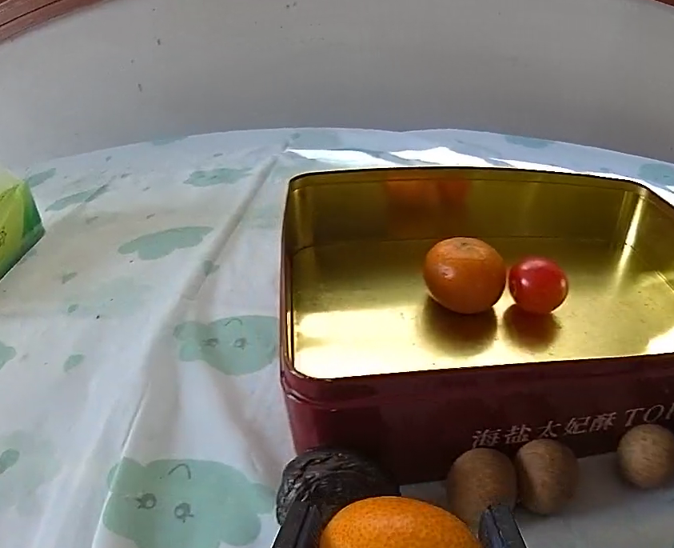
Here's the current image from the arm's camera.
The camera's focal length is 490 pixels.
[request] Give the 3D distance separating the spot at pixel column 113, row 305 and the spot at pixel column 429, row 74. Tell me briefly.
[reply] That's roughly 51.3cm.
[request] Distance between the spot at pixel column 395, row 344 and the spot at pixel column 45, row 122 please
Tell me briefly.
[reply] Looks like 77.1cm.
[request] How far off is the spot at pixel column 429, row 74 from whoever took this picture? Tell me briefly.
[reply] Its depth is about 61.8cm.
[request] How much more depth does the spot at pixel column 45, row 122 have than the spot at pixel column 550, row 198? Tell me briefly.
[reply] 40.3cm.
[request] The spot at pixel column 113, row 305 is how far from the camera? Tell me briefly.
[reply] 26.9cm from the camera.
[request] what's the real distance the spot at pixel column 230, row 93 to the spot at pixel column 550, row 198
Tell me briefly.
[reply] Looks like 50.9cm.
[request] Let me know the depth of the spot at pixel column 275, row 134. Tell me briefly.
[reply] About 53.2cm.
